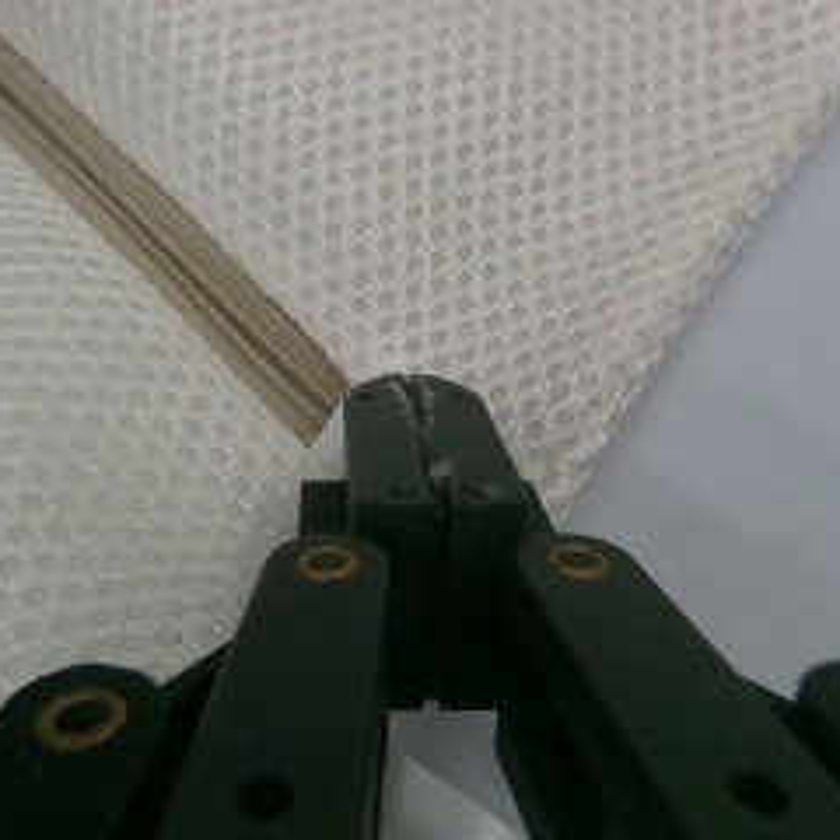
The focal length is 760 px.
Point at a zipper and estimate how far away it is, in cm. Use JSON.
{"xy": [148, 229], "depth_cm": 11.6}
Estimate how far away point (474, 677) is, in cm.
7.7
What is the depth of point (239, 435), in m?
0.100
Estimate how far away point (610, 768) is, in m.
0.052
